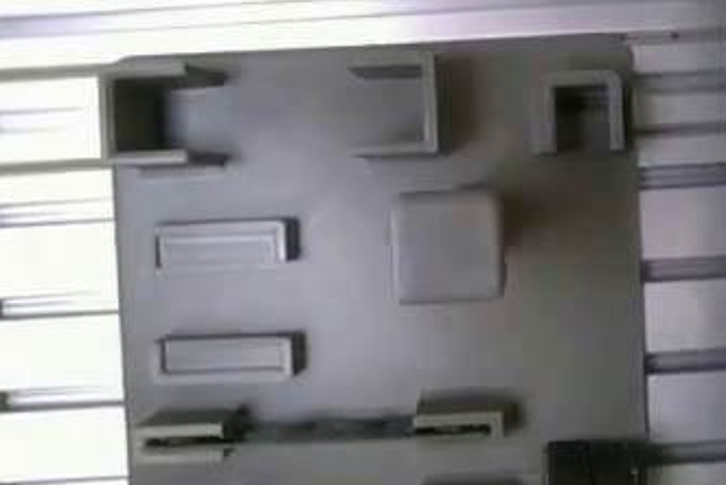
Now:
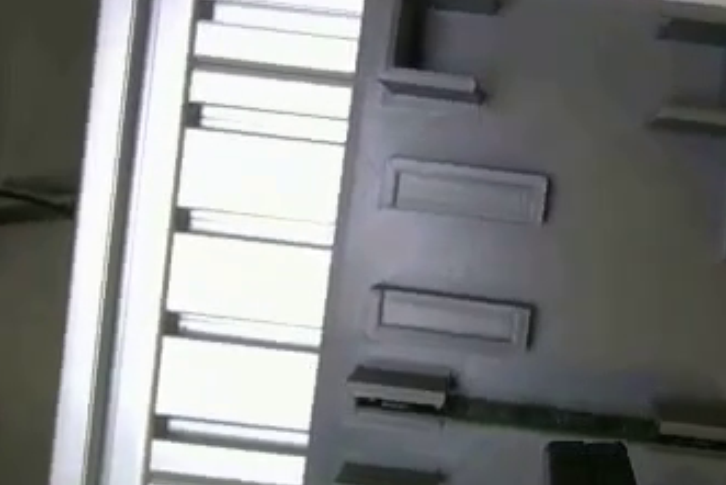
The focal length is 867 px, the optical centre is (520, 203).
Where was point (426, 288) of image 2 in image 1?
[202, 334]
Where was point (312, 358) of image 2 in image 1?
[120, 411]
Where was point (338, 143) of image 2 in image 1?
[110, 220]
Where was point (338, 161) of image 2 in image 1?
[112, 235]
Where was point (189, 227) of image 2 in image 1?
[0, 314]
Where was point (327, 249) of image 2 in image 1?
[116, 313]
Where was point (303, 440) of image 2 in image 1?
[124, 484]
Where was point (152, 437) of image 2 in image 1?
out of view
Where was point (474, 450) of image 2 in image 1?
[272, 468]
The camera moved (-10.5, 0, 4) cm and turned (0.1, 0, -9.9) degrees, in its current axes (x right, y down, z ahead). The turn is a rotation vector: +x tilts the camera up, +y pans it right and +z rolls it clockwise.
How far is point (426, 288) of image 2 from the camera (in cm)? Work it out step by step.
Match in image 1: (202, 334)
Lens distortion: small
Corrected for the turn = (202, 334) rotated by (-0.1, 0, 9.9) degrees = (184, 279)
Disparity in x = 184 - 426 = -242 px
Pixels from centre = 184 - 520 = -336 px
Depth = (focal length · move right - pixels from centre · move ahead) / disparity = (867 · (-10.5) - (-336) · 4) / (-242) = (-9103.5 - (-1344)) / (-242) = -7759.5 / (-242) = 32.1 cm
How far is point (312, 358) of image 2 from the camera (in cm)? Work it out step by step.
Match in image 1: (120, 411)
Lens distortion: small
Corrected for the turn = (120, 411) rotated by (-0.1, 0, 9.9) degrees = (90, 341)
Disparity in x = 90 - 312 = -222 px
Pixels from centre = 90 - 520 = -430 px
Depth = (focal length · move right - pixels from centre · move ahead) / disparity = (867 · (-10.5) - (-430) · 4) / (-222) = (-9103.5 - (-1720)) / (-222) = -7383.5 / (-222) = 33.3 cm
